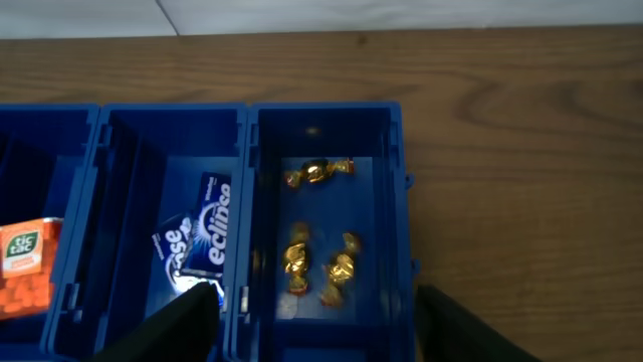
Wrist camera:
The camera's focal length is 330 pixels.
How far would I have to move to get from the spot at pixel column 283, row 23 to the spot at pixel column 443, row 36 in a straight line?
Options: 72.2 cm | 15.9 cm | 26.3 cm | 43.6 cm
15.9 cm
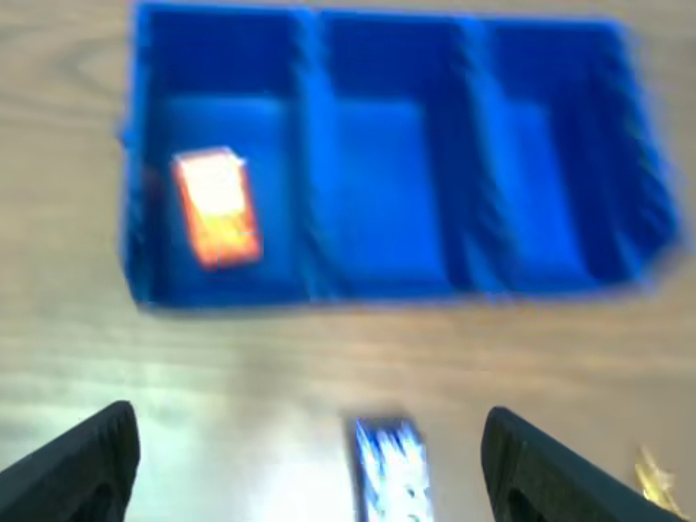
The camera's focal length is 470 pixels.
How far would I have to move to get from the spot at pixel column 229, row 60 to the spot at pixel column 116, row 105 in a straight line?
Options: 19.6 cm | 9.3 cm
9.3 cm
